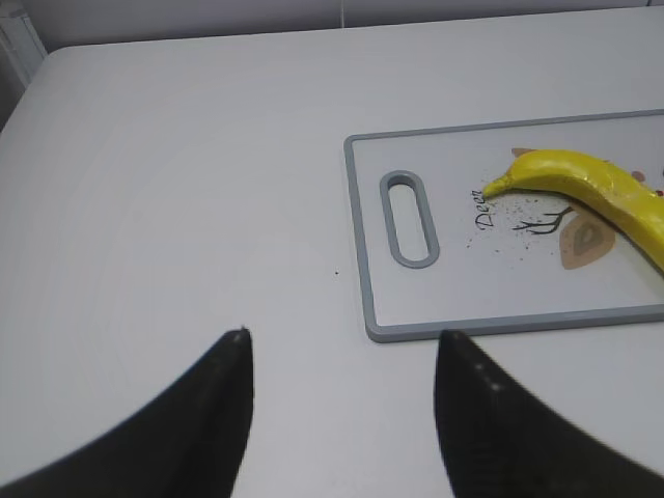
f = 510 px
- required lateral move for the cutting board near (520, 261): right
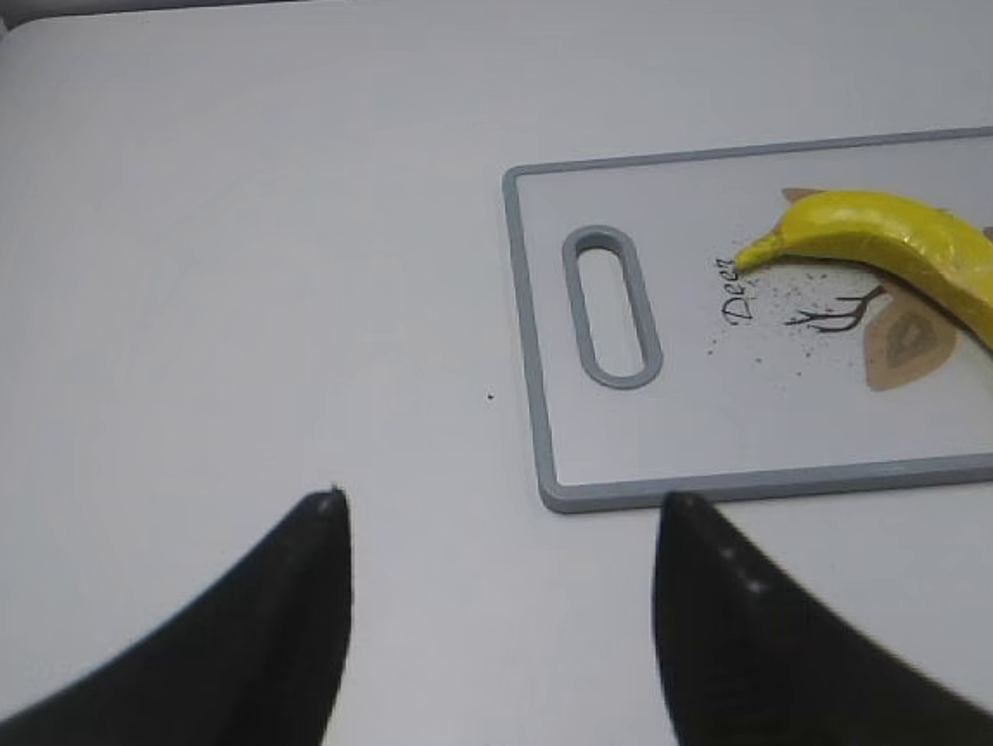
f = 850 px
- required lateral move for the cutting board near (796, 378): right
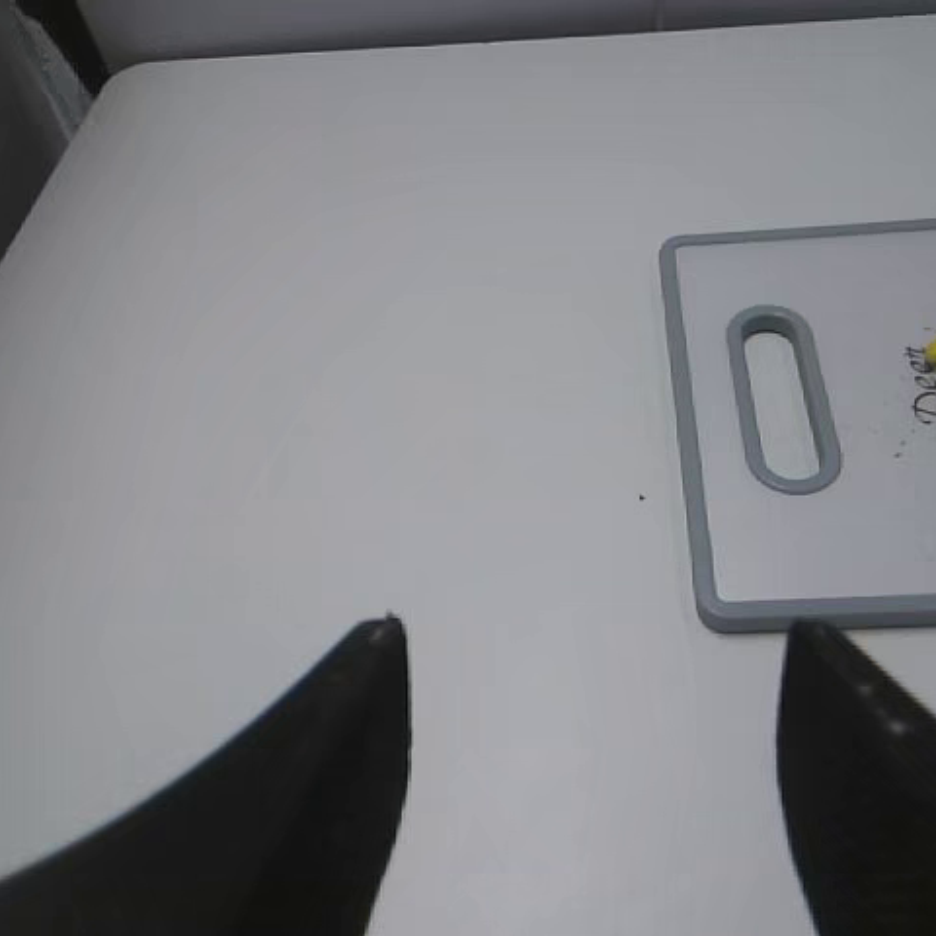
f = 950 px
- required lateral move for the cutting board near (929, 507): right
